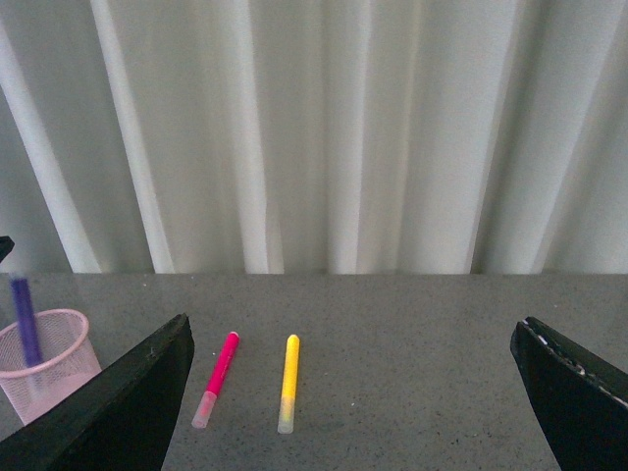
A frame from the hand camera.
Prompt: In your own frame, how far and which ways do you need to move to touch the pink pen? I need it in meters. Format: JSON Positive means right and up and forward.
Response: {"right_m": -0.122, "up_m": -0.293, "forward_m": 0.214}

